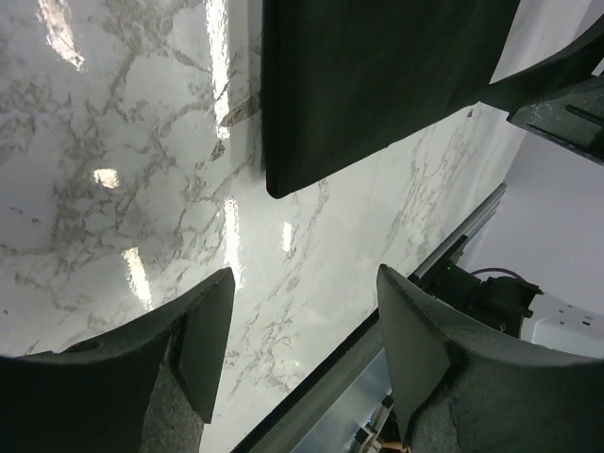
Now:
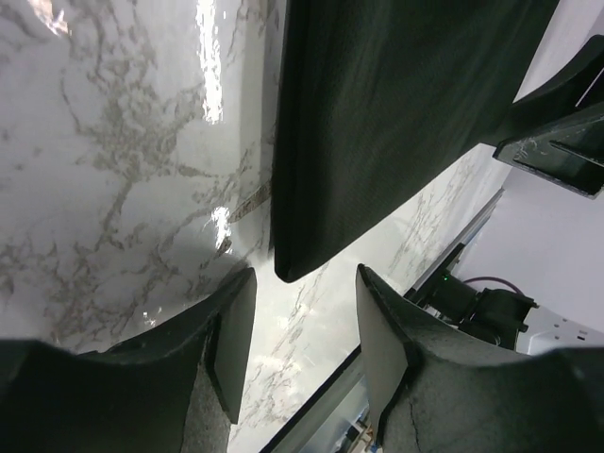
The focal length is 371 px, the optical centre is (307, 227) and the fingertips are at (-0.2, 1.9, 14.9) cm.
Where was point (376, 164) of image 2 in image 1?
[356, 90]
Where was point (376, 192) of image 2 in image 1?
[359, 119]
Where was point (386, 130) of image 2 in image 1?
[365, 58]
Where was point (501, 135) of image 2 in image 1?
[502, 100]
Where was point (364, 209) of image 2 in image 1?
[349, 135]
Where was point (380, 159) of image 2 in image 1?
[361, 86]
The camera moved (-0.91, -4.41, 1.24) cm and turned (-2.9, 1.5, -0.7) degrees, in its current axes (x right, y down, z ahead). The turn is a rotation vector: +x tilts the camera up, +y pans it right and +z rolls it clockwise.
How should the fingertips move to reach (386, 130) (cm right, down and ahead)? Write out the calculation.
In image 1: (365, 58)
Lens distortion: small
Corrected for the turn = (365, 58) rotated by (2.9, -1.5, 0.7) degrees = (359, 36)
Shift in y = 36 - 130 = -94 px
Pixels from centre = 36 - 227 = -191 px
Depth = (focal length · move down - pixels from centre · move ahead) / shift = (371 · (-4.41) - (-191) · 1.24) / (-94) = (-1636.11 - (-236.84)) / (-94) = -1399.27 / (-94) = 14.9 cm
Right of the camera = (x - centre x) · depth / focal length = (386 - 307) · 14.9 / 371 = 3.2 cm
Down from the camera = (y - centre y) · depth / focal length = (130 - 227) · 14.9 / 371 = -3.9 cm
Offset = (right, down, depth) - fingertips = (3.2, -3.9, 14.9) - (-0.2, 1.9, 14.9) = (3.4, -5.8, 0.0) cm
Between the fingers? no
